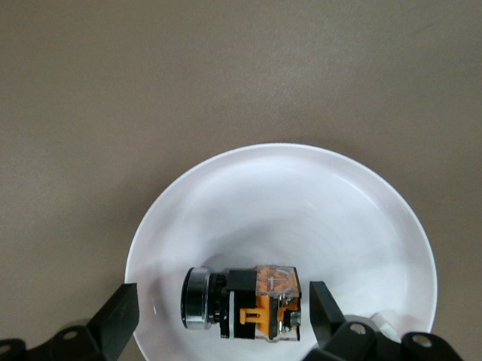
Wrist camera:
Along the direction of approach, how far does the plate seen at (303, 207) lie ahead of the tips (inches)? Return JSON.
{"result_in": 0.7}
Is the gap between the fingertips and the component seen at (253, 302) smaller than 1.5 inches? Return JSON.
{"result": true}
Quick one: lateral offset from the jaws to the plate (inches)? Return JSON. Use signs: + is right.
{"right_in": 1.9}
